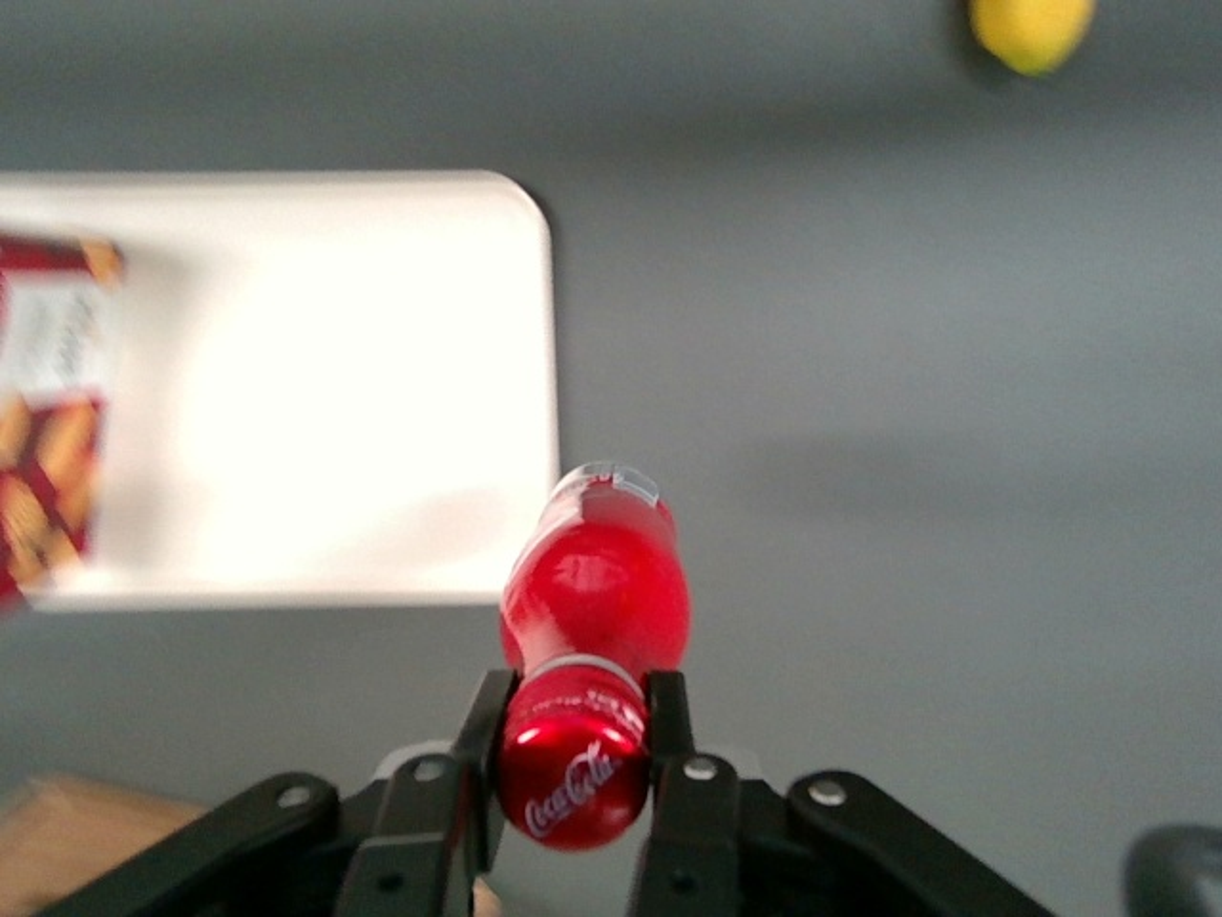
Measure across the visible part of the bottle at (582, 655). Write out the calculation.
Physical span ~ 4.1 cm
Edge pixels: (505, 654), (681, 658)
Apparent span = sqrt((681 - 505)**2 + (658 - 654)**2) = 176 px
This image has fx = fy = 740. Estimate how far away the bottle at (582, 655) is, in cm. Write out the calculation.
Distance = focal length * physical span / apparent span = 740 * 4.1 / 176 = 17.2 cm
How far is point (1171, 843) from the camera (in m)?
0.534
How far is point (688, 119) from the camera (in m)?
0.430
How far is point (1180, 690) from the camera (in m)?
0.509
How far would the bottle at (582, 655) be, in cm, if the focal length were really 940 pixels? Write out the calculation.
Distance = focal length * physical span / apparent span = 940 * 4.1 / 176 = 21.9 cm
